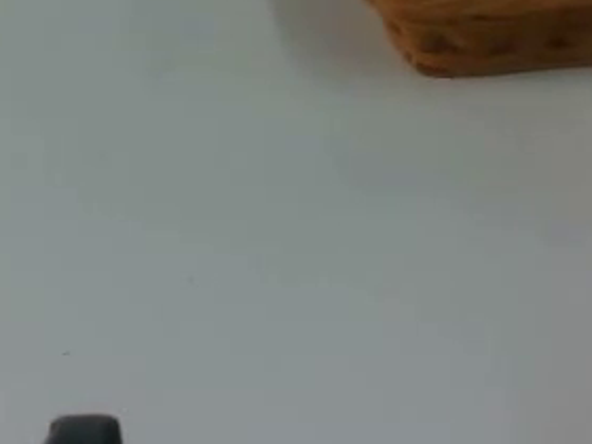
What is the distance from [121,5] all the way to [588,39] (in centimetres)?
20.0

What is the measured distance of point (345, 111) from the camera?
0.538 meters

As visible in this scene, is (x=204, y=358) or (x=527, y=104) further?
(x=527, y=104)

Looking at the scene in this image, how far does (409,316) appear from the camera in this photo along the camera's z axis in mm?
478

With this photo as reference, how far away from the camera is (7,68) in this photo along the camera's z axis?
54.9cm

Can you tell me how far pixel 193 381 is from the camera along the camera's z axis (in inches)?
18.08

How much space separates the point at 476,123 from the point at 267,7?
0.109 m

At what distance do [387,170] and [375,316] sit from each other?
69mm

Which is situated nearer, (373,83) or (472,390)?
(472,390)

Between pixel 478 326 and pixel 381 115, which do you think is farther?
pixel 381 115

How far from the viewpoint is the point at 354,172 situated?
51.9cm

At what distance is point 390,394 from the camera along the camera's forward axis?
1.506 feet

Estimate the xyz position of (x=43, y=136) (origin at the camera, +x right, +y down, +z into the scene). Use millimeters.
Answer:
(-104, -35, 526)

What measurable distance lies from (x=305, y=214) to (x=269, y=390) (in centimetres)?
7.8

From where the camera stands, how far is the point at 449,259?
1.622ft

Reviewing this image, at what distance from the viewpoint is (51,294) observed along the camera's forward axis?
1.572 ft

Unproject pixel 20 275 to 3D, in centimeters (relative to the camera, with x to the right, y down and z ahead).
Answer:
(-10.4, 2.1, 48.4)

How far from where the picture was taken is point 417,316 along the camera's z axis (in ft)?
1.570

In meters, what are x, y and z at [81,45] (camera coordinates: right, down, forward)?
(-0.093, -0.077, 0.558)

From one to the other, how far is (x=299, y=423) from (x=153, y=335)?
0.062 m

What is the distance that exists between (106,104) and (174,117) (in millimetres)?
30
